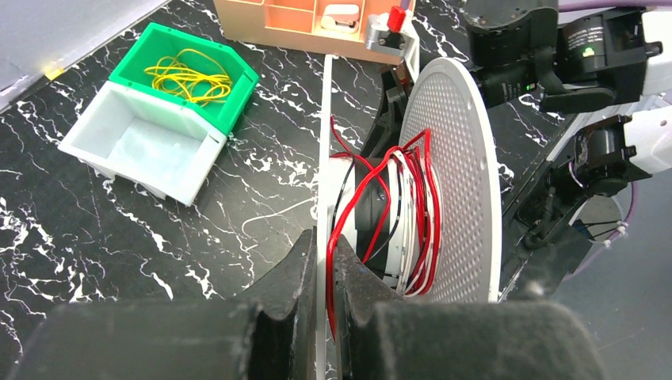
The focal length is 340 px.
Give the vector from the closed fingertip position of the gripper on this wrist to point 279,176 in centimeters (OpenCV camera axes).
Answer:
(-7.7, -4.5, 38.8)

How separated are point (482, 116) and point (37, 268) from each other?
1.951ft

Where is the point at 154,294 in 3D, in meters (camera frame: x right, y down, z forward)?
(-0.242, 0.139, 0.469)

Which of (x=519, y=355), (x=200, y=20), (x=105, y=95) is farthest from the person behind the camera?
(x=200, y=20)

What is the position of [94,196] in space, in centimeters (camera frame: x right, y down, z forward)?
(-35.6, 0.5, 51.3)

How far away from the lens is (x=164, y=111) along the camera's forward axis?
0.499 meters

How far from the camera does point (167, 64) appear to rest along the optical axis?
575 mm

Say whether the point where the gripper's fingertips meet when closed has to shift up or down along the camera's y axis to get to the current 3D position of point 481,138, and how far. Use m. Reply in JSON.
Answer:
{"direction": "up", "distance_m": 0.039}

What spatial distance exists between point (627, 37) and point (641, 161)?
18.6 centimetres

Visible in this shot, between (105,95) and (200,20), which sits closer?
(105,95)

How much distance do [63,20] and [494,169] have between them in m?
0.724

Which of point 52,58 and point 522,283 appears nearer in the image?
point 522,283

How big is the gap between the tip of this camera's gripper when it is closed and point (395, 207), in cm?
3.9

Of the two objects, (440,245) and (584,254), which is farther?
(584,254)

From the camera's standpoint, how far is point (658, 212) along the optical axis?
1.793 ft

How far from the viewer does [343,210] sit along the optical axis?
140 mm

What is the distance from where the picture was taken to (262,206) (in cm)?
52.0

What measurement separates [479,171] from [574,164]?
450mm

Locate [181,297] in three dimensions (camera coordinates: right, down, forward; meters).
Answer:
(-0.204, 0.143, 0.470)

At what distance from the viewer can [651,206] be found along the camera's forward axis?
54.9cm

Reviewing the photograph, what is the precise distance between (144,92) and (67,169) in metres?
0.183

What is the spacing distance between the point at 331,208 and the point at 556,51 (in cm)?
31.2

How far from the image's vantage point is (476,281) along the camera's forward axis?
0.132 metres

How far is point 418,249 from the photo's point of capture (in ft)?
0.551

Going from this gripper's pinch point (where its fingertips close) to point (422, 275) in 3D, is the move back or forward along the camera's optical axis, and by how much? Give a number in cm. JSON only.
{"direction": "forward", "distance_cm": 2.1}

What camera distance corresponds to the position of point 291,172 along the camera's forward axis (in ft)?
1.777

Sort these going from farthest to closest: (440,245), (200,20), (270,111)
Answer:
(200,20), (270,111), (440,245)
